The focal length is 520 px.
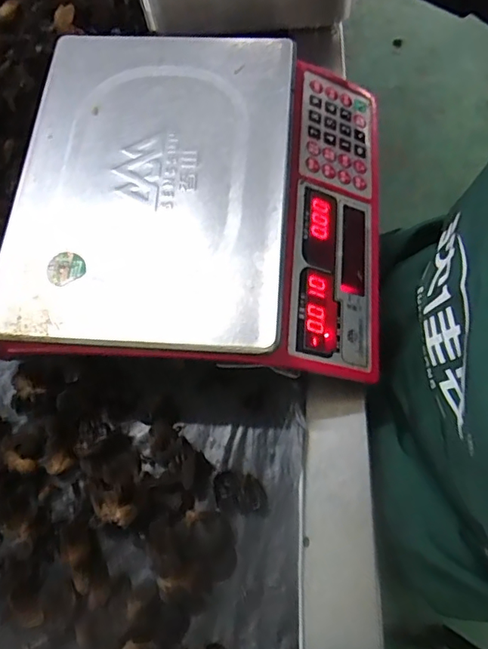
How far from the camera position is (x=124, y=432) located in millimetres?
458

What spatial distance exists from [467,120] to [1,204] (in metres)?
1.445

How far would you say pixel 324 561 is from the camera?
41.2cm

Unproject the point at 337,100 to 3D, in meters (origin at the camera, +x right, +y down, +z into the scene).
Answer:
(0.091, -0.219, 0.496)

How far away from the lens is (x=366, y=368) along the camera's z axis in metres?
0.424

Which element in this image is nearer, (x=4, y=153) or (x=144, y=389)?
(x=144, y=389)

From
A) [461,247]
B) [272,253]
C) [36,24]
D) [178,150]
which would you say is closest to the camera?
[461,247]

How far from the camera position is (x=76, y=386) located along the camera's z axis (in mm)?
450

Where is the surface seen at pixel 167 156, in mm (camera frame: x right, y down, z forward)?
(-63, -140, 424)

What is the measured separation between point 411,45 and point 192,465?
1.709 metres

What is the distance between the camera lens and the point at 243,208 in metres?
0.403

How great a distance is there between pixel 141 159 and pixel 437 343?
10.79 inches

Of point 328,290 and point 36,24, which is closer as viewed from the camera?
point 328,290

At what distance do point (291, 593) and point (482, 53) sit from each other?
5.734 ft

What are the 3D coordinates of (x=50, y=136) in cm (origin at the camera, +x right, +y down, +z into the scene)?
(-16.5, -16.1, 43.8)

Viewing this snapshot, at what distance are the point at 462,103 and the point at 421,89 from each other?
13.9cm

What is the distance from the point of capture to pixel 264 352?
1.210 feet

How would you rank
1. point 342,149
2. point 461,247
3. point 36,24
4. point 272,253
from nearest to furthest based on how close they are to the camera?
point 461,247, point 272,253, point 342,149, point 36,24

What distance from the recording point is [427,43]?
1.642m

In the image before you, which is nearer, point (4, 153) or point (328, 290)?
point (328, 290)

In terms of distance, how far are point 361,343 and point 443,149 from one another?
129.9 centimetres

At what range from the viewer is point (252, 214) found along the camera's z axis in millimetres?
401

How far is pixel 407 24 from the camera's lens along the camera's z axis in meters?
1.681
